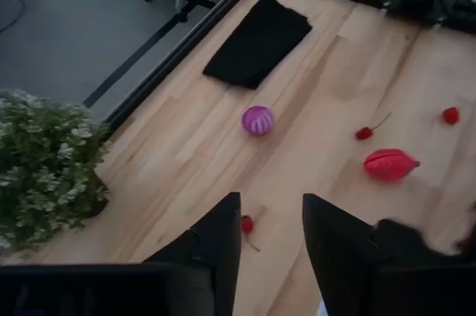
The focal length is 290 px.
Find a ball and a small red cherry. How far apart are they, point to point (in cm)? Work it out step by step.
Ball: pixel (258, 119), depth ≈ 46.4 cm
Small red cherry: pixel (450, 114), depth ≈ 47.1 cm
Gap in the image plane ≈ 31.8 cm
Depth gap = 47.1 - 46.4 = 0.7 cm
Straight-line distance = sqrt(gap in the image plane^2 + depth gap^2) = sqrt(31.8^2 + 0.7^2) = 31.8 cm
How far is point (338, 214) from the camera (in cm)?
8.6
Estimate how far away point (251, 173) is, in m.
0.469
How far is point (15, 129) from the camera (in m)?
0.300
